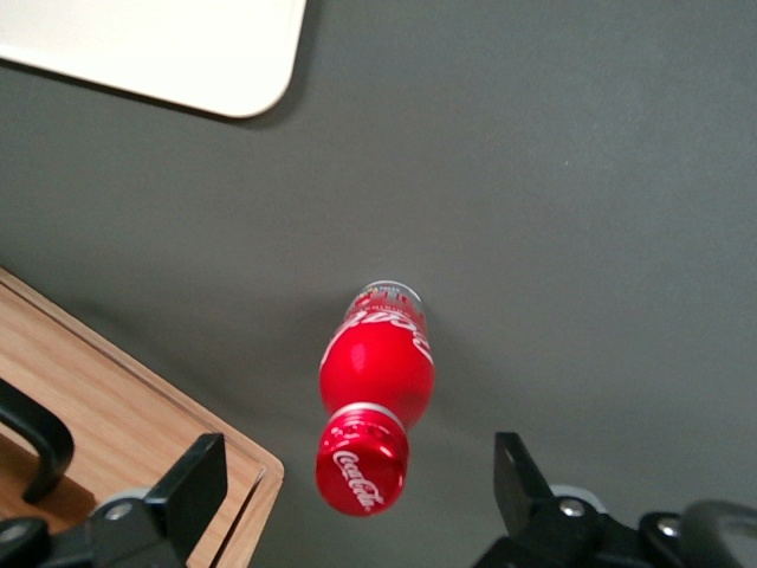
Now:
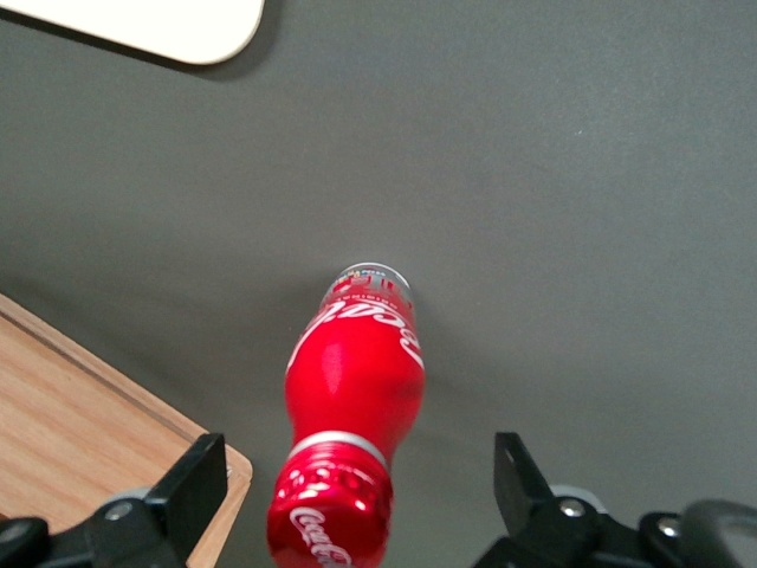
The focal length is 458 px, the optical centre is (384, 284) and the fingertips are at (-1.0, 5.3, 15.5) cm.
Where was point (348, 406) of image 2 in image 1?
[372, 388]
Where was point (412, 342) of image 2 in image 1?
[423, 342]
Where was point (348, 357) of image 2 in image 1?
[370, 354]
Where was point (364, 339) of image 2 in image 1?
[383, 339]
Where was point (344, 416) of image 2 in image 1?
[369, 394]
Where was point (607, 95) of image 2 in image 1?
[588, 130]
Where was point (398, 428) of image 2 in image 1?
[412, 408]
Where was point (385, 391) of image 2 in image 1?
[401, 378]
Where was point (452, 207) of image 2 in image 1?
[457, 231]
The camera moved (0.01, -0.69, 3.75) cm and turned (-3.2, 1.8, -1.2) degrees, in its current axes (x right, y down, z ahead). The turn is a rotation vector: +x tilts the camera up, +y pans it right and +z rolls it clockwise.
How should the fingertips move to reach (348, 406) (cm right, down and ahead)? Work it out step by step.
Match in image 1: (372, 388)
Lens distortion: small
Corrected for the turn = (372, 388) rotated by (3.2, -1.8, 1.2) degrees = (356, 361)
Shift in y = 361 − 406 = -45 px
Pixels from centre = 361 − 284 = 77 px
Depth = (focal length × move down − pixels from centre × move ahead) / shift = (458 × (-0.69) − 77 × 3.75) / (-45) = (-316.02 − 288.75) / (-45) = -604.77 / (-45) = 13.4 cm
Right of the camera = (x − centre x) × depth / focal length = (348 − 384) × 13.4 / 458 = -1.1 cm
Down from the camera = (y − centre y) × depth / focal length = (406 − 284) × 13.4 / 458 = 3.6 cm
Offset = (right, down, depth) − fingertips = (-1.1, 3.6, 13.4) − (-1.0, 5.3, 15.5) = (-0.1, -1.7, -2.1) cm
Would closing now pinch that exact spot? no
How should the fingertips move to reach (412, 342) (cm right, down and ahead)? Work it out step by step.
Match in image 1: (423, 342)
Lens distortion: small
Corrected for the turn = (423, 342) rotated by (3.2, -1.8, 1.2) degrees = (407, 317)
Shift in y = 317 − 342 = -25 px
Pixels from centre = 317 − 284 = 33 px
Depth = (focal length × move down − pixels from centre × move ahead) / shift = (458 × (-0.69) − 33 × 3.75) / (-25) = (-316.02 − 123.75) / (-25) = -439.77 / (-25) = 17.6 cm
Right of the camera = (x − centre x) × depth / focal length = (412 − 384) × 17.6 / 458 = 1.1 cm
Down from the camera = (y − centre y) × depth / focal length = (342 − 284) × 17.6 / 458 = 2.2 cm
Offset = (right, down, depth) − fingertips = (1.1, 2.2, 17.6) − (-1.0, 5.3, 15.5) = (2.1, -3.1, 2.1) cm
Would closing now pinch that exact spot? no
